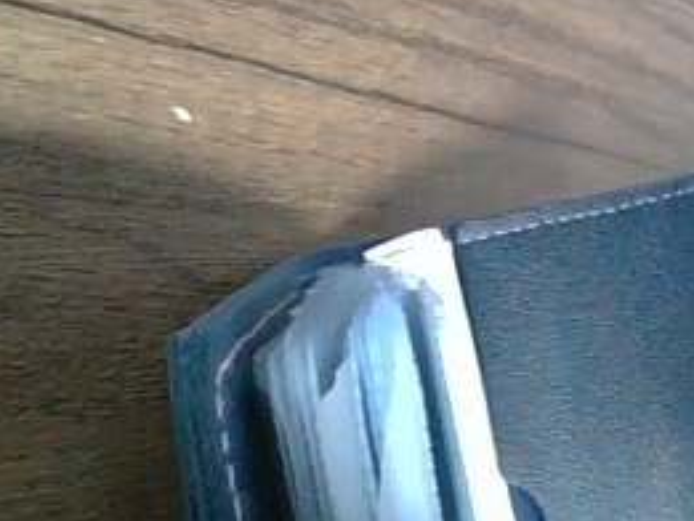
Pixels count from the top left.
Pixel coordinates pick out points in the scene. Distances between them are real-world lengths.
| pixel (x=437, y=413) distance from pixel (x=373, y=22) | 4 inches |
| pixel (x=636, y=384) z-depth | 7 inches |
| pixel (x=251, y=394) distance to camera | 3 inches |
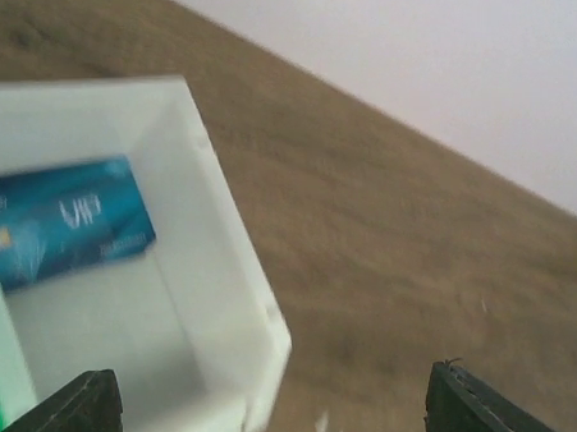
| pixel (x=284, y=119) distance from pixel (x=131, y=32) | 5 inches |
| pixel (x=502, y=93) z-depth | 18 inches |
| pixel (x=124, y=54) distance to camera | 13 inches |
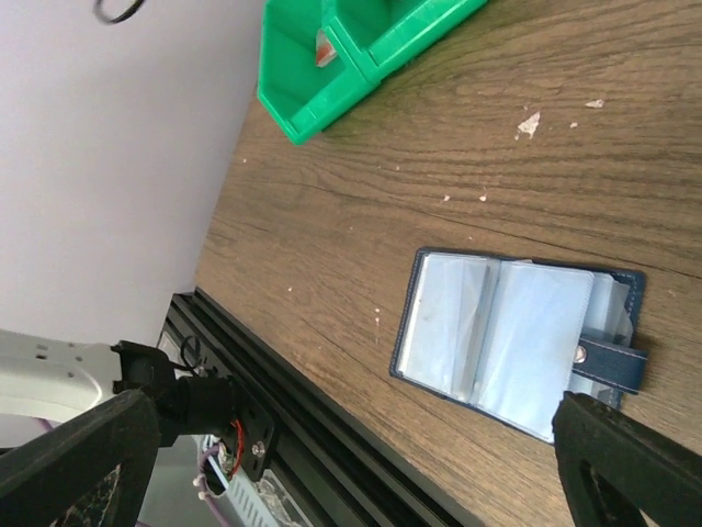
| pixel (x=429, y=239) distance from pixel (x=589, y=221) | 5 inches |
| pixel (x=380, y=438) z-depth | 13 inches |
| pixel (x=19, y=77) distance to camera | 22 inches |
